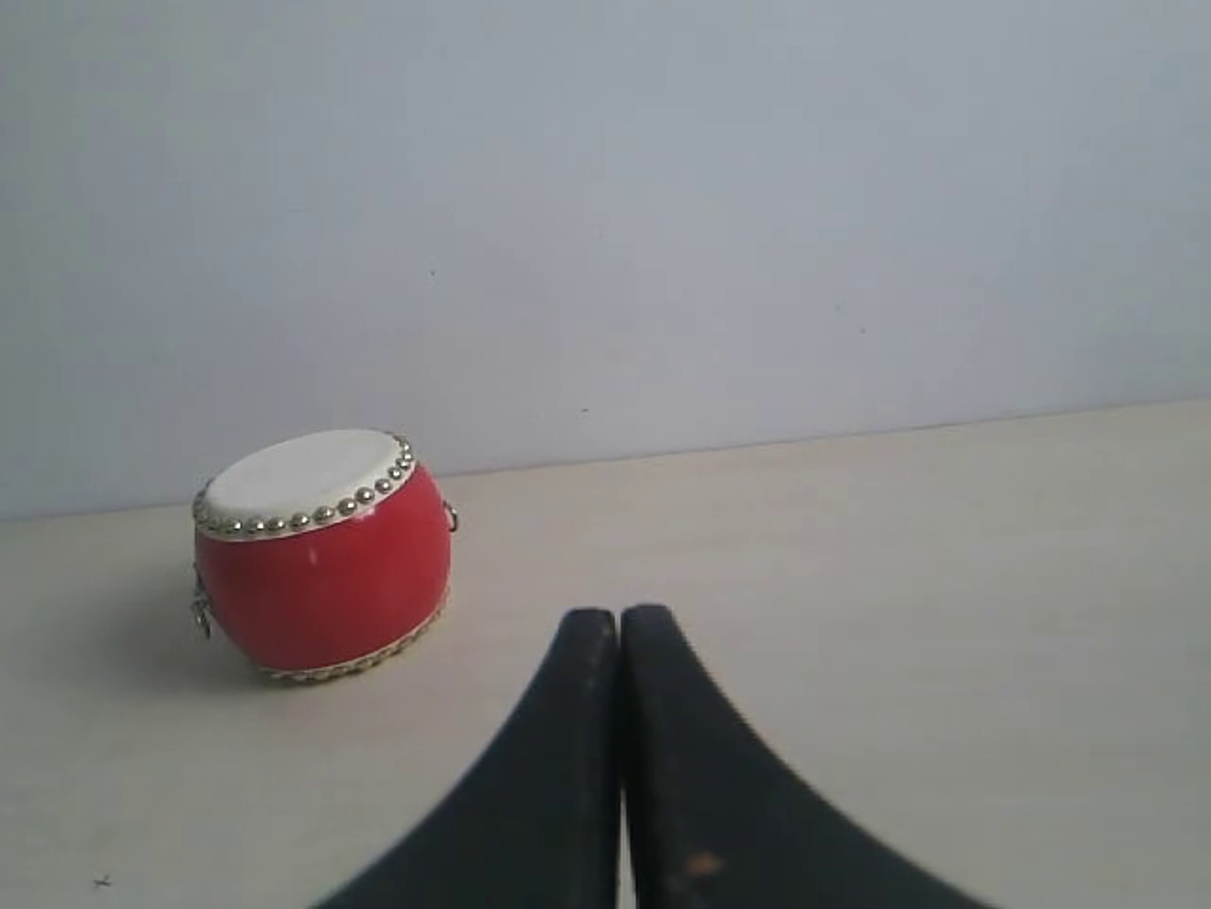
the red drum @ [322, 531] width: 13.2 cm.
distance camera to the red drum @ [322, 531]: 47.4 cm.
